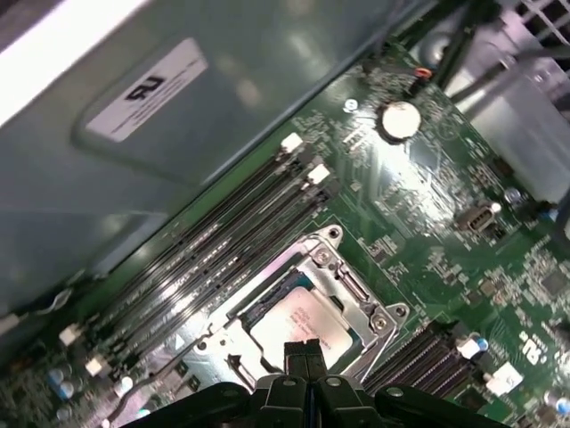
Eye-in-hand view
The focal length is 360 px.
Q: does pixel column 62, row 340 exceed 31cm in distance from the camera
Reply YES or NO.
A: NO
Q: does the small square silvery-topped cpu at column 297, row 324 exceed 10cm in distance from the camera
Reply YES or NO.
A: YES
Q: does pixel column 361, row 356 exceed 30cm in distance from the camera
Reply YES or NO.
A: NO
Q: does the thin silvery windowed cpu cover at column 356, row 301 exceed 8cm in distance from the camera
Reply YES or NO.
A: YES
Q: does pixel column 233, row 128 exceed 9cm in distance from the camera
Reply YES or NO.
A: YES
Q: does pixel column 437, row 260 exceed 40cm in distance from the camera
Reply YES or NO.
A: NO
